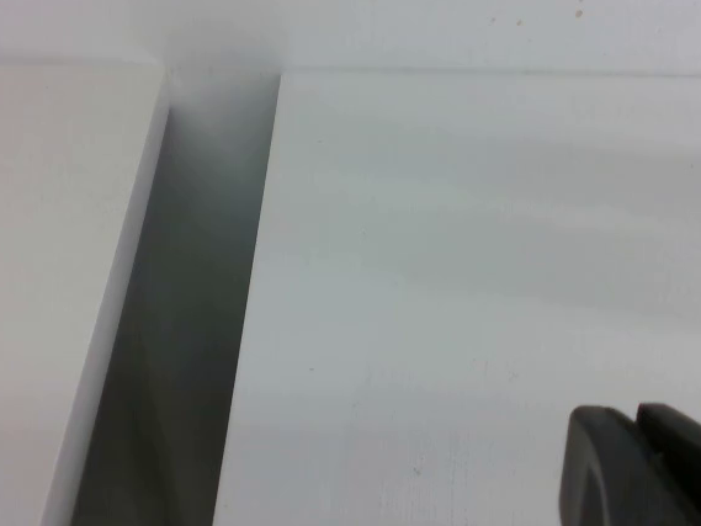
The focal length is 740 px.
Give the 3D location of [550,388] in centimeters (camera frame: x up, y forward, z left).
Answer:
(-5.7, 34.1, -9.1)

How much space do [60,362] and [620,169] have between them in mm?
356

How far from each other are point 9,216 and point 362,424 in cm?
25.1

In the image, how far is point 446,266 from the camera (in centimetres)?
40.8

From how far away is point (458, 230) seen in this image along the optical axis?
433 mm

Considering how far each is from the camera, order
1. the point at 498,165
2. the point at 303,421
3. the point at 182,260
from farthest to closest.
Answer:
the point at 182,260, the point at 498,165, the point at 303,421

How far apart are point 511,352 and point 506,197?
0.133m

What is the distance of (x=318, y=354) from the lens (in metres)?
0.355

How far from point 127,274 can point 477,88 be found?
0.998 ft

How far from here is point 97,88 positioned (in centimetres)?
55.8

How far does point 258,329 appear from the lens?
0.368 meters

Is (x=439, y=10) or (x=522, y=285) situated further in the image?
(x=439, y=10)

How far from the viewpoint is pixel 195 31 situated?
55.5cm

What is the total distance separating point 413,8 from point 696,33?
21.6 centimetres

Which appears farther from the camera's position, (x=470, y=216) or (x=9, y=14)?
(x=9, y=14)

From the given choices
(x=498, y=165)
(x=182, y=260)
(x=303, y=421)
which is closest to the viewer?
(x=303, y=421)

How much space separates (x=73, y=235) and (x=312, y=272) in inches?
5.47

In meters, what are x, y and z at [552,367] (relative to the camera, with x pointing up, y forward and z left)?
(-0.049, 0.351, -0.094)

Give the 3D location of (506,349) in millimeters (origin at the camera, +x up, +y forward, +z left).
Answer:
(-42, 360, -75)

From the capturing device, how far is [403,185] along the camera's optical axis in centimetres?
46.9

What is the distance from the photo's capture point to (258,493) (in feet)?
0.970

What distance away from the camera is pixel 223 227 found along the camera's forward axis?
67.1 centimetres

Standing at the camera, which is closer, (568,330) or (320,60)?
(568,330)
